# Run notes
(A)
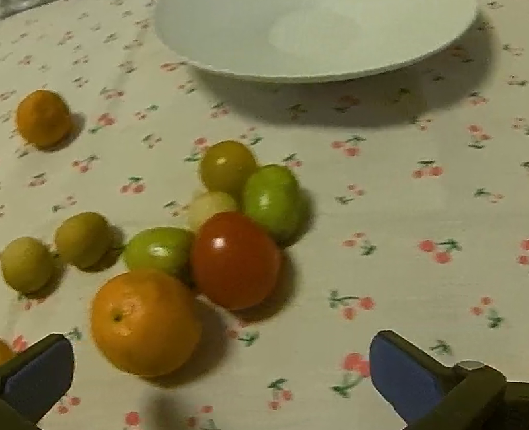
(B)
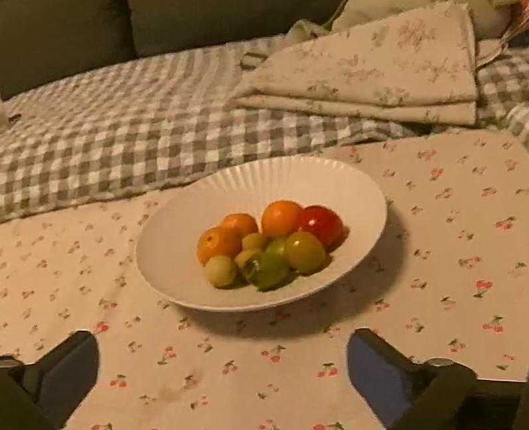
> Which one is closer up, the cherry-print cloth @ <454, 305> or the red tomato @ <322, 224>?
the cherry-print cloth
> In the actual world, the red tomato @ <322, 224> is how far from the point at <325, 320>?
That's roughly 0.077 meters.
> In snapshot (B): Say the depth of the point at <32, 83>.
Somewhere near 1.086 meters.
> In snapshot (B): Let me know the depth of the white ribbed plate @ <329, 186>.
It's about 0.455 meters away.
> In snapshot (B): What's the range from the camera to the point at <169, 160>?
Around 0.581 meters.
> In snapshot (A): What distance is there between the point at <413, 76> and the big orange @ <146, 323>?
It comes to 0.215 meters.
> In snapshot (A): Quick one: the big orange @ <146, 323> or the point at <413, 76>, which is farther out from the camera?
The point at <413, 76> is deeper.
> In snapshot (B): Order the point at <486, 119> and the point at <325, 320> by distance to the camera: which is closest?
I'd say the point at <325, 320>.
